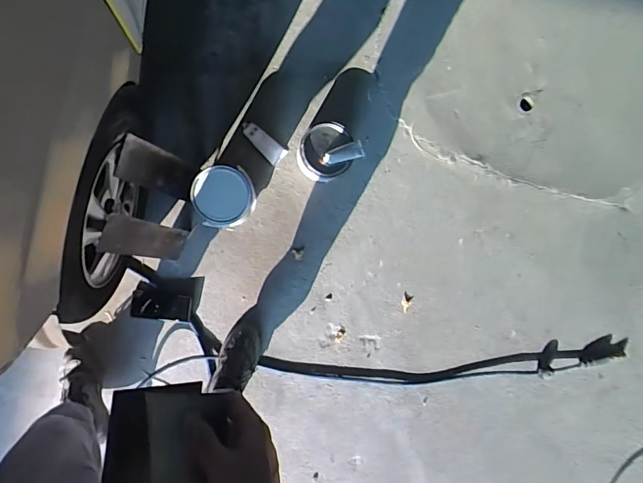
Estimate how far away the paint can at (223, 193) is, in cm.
117.5
